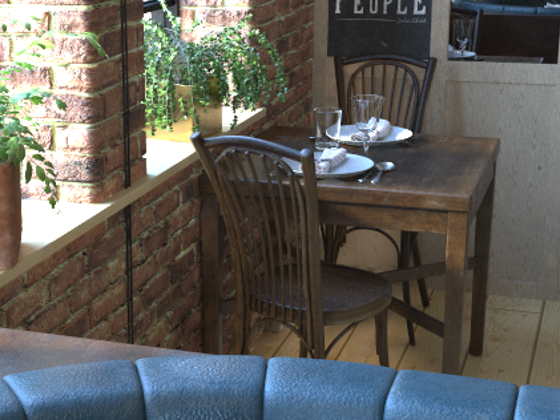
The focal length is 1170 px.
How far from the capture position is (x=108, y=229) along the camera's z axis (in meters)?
2.68

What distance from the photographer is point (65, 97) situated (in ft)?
8.39

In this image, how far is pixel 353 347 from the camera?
398 centimetres

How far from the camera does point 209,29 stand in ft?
12.2

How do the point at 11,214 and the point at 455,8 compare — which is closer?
the point at 11,214

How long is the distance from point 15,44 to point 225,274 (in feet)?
4.11

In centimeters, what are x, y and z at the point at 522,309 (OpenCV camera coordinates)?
(88, 36, 437)

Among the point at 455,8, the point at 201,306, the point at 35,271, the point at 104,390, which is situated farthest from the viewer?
the point at 455,8

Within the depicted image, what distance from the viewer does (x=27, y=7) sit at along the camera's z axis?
2.54 metres

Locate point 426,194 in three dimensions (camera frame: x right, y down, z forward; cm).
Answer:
(38, -4, 311)

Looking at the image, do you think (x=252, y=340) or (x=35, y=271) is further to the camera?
(x=252, y=340)

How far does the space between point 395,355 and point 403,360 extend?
0.05 m

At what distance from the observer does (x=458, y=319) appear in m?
3.18

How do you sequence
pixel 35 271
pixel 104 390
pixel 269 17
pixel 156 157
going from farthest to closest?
pixel 269 17
pixel 156 157
pixel 35 271
pixel 104 390

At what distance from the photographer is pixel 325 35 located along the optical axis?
14.5 feet

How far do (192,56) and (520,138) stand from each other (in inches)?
63.9

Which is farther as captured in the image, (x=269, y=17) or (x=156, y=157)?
(x=269, y=17)

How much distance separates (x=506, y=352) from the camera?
13.0ft

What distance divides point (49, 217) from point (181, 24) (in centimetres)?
137

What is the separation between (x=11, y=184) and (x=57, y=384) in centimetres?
57

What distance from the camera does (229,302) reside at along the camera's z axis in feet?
11.2

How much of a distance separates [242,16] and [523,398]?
7.35 feet

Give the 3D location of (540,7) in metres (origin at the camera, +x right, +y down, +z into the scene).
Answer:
(0.90, -0.71, 4.21)
